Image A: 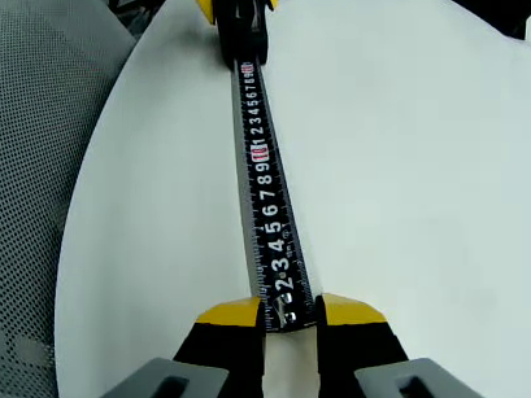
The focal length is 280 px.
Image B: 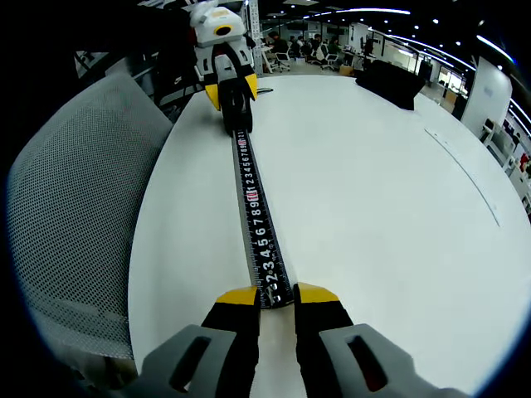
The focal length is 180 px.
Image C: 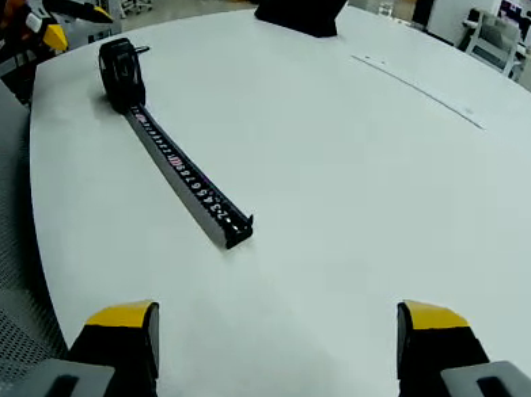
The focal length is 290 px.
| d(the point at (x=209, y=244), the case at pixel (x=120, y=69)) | 10in |
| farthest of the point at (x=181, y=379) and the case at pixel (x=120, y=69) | The case at pixel (x=120, y=69) |
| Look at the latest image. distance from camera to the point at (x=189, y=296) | 7in |
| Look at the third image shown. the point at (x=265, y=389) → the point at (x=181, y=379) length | 2in |
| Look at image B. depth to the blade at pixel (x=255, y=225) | 6in |
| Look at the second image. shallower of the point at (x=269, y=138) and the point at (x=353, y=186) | The point at (x=353, y=186) |
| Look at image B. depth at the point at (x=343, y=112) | 12in |
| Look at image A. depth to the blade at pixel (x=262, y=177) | 6in |
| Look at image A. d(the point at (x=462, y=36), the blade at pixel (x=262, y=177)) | 15in |
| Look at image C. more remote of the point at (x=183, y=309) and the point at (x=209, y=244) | The point at (x=209, y=244) |
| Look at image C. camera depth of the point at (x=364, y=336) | 7in |
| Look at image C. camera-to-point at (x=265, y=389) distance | 6in |
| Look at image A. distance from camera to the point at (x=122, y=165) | 7in |
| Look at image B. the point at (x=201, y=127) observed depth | 12in |
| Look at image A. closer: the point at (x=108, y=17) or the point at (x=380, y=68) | The point at (x=380, y=68) |
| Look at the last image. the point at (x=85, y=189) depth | 9in |
